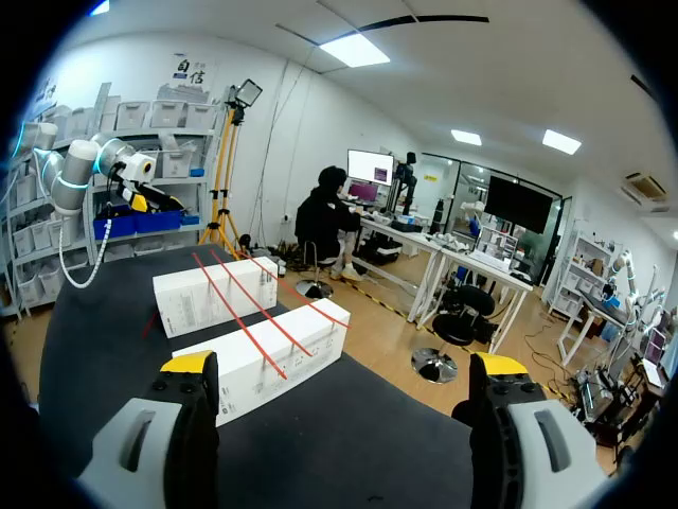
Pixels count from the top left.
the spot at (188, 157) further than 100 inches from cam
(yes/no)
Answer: No.
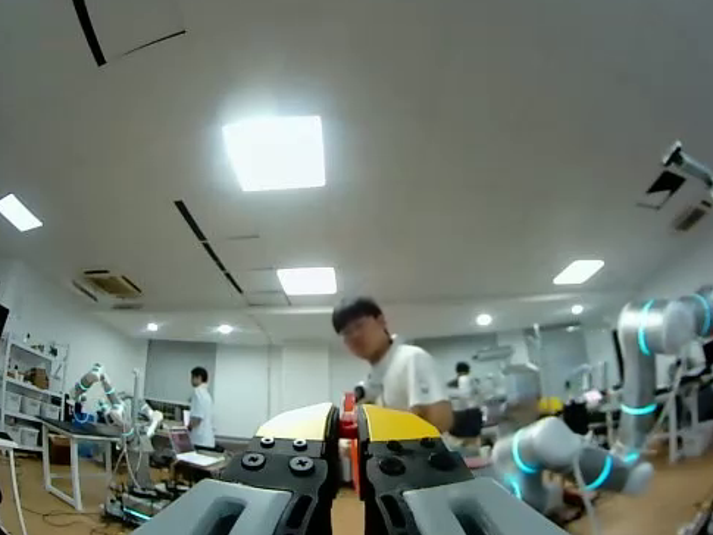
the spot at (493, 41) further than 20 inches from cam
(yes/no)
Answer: Yes.
